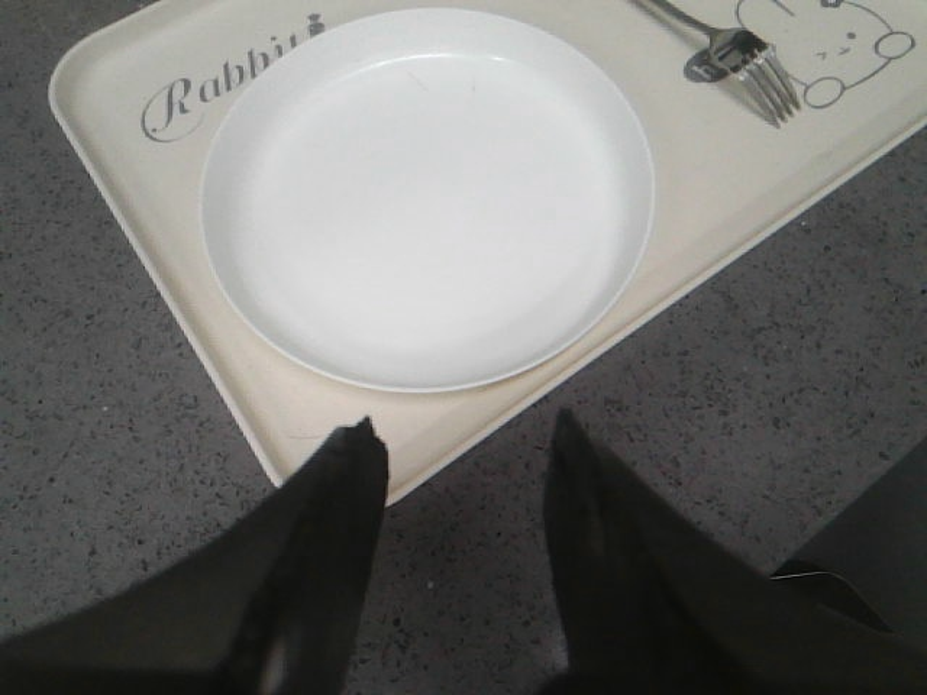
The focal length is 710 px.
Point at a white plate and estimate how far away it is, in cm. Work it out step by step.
Pixel: (429, 184)
Edge pixels: (202, 199), (652, 199)
Apparent span = 652 - 202 = 450 px
Real span: about 18.4 cm
Distance = focal length * real span / apparent span = 710 * 18.4 / 450 = 29.0 cm
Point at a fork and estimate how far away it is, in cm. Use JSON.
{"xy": [739, 51], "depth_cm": 32.2}
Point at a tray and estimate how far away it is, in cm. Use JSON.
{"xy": [142, 93], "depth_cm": 34.1}
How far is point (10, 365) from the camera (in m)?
0.286
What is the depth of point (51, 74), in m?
0.351
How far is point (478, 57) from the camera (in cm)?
33.5
